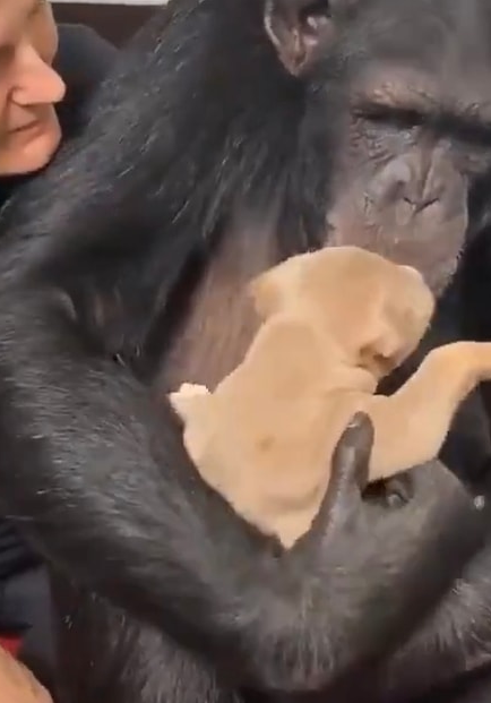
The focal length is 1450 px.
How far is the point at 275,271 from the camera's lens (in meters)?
0.65

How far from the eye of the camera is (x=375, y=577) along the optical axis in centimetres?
62

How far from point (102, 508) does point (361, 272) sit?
17 centimetres

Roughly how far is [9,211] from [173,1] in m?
0.15

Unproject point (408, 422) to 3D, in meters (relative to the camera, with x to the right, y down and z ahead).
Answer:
(0.07, 0.03, 0.60)

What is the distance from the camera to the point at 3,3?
73 cm

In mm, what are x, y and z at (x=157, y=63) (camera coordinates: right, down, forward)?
(-48, -157, 793)

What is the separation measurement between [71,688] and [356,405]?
0.28 m

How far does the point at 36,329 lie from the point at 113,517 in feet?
0.38

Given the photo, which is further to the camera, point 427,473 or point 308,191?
point 308,191

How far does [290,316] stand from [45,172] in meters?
0.25

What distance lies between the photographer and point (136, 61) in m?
0.81

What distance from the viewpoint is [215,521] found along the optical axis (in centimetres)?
65

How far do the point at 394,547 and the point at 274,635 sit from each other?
0.22ft

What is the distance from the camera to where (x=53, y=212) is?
0.78 m

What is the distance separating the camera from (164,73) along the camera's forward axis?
787 millimetres

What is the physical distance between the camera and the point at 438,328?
77 centimetres

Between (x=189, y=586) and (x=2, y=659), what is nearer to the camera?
(x=189, y=586)

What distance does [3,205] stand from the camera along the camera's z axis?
841 mm

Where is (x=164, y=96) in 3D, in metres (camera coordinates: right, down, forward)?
(-0.04, -0.14, 0.78)
